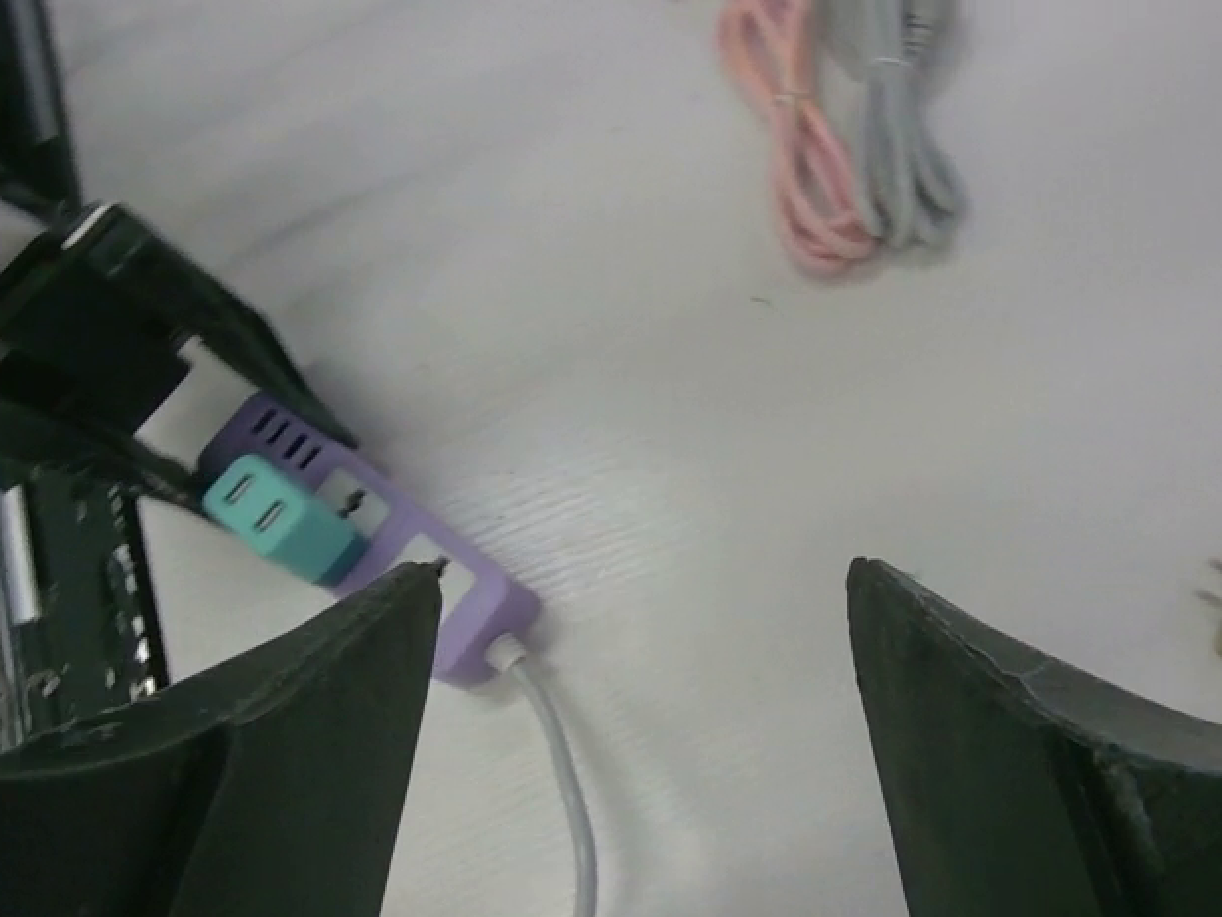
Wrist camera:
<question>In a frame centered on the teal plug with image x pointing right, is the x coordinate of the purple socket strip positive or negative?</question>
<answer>Positive.</answer>
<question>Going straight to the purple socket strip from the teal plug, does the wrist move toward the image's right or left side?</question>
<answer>Right.</answer>
